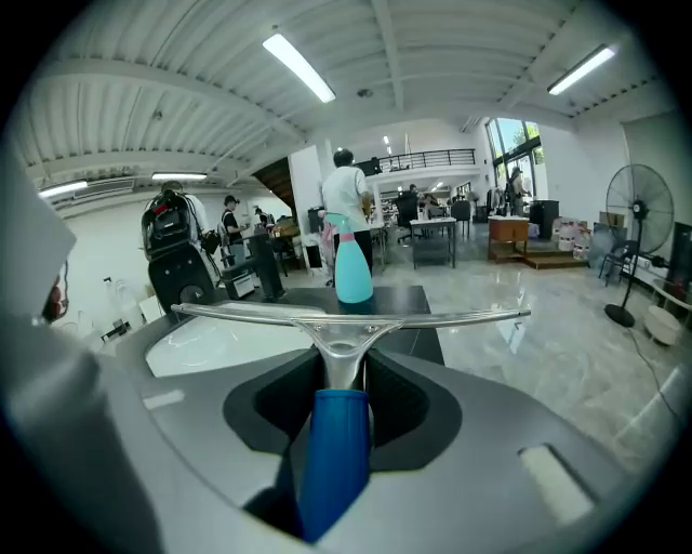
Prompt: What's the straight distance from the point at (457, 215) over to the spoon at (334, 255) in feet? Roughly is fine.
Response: The camera can't see the spoon from here.

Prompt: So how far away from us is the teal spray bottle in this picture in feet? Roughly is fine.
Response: 1 foot

